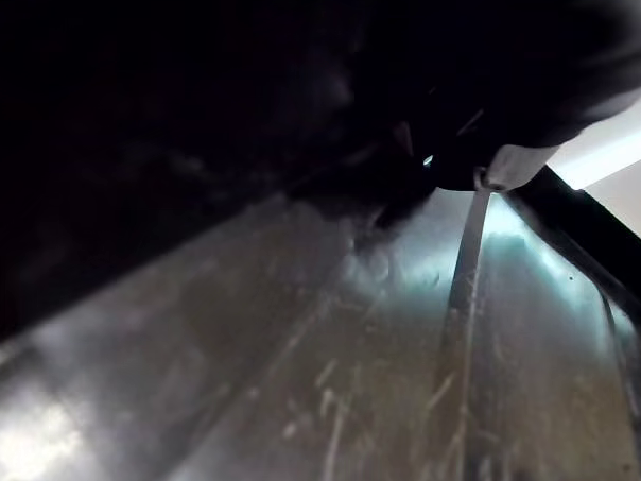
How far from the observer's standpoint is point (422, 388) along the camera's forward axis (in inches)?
2.87

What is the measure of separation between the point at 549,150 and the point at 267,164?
0.067 m

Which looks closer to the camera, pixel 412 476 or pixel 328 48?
pixel 412 476

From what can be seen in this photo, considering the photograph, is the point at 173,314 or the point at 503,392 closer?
the point at 173,314

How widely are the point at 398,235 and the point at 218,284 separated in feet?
0.173

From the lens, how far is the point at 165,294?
0.061 metres

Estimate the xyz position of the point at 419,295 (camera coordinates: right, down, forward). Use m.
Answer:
(0.027, 0.015, 0.088)

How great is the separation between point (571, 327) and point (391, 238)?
8.5 cm

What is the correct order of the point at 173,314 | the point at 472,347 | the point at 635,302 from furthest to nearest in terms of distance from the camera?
the point at 635,302, the point at 472,347, the point at 173,314

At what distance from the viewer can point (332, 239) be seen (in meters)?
0.084

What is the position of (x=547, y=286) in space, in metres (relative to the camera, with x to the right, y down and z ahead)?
(0.083, 0.017, 0.120)

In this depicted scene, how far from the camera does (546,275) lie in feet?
0.404

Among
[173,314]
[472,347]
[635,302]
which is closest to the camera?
[173,314]

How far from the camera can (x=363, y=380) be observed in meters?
0.082

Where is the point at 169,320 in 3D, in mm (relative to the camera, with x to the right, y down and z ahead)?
(-28, 15, 63)

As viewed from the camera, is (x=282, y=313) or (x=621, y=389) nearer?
(x=282, y=313)

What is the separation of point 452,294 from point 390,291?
0.83 inches

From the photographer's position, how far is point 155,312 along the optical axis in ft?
0.202

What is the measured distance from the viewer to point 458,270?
9.9 centimetres

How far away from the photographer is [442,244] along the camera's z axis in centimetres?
10.1

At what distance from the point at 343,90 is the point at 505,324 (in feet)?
0.294

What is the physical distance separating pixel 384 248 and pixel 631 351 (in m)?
0.113

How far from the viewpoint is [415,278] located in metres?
0.090
